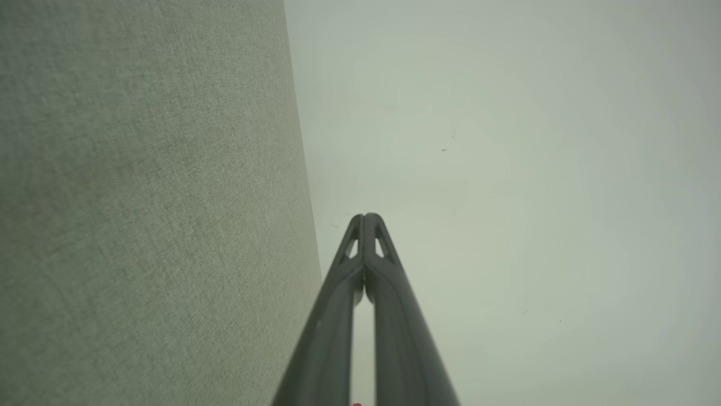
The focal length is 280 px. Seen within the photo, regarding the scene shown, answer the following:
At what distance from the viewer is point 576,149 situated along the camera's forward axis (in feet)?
1.252

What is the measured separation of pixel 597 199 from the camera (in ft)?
1.325

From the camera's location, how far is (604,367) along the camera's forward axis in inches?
19.85

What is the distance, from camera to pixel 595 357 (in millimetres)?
496

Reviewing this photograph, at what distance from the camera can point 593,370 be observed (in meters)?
0.506
